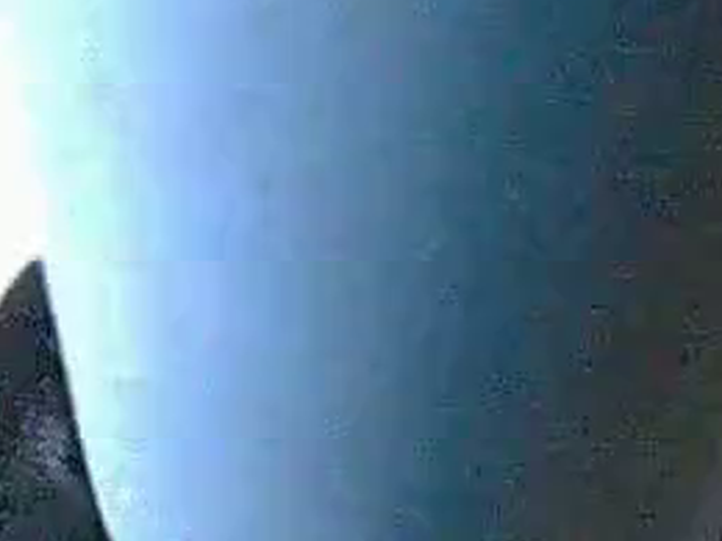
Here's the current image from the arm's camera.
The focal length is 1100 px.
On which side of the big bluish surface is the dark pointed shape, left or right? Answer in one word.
Left
Does the spot at x=448, y=65 fall at a range of less than 7 cm from the camera? Reply YES or NO.
YES
Tell me how far into the scene the surface at x=529, y=436 sits, measured from the camera. (in cm) Round it. Just the number.
5
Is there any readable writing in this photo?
No, there is no readable writing in the photo.
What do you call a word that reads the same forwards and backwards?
A word that reads the same forwards and backwards is called a palindrome.
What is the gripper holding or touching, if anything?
It isn't clear whether the gripper is holding anything, because a blurry, smooth bluish surface fills most of the view.
